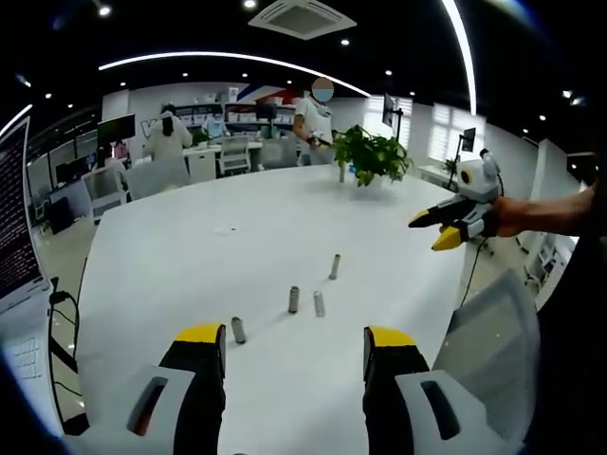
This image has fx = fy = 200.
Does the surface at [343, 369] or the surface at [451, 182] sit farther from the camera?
The surface at [451, 182]
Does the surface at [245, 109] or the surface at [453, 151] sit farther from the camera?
The surface at [245, 109]
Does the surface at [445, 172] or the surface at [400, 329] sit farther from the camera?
The surface at [445, 172]
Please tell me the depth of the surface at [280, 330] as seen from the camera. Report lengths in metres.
0.30m
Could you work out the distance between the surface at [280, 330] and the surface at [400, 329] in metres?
0.21m
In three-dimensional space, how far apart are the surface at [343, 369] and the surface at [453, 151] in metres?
5.82m
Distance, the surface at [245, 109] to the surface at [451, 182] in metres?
5.40m
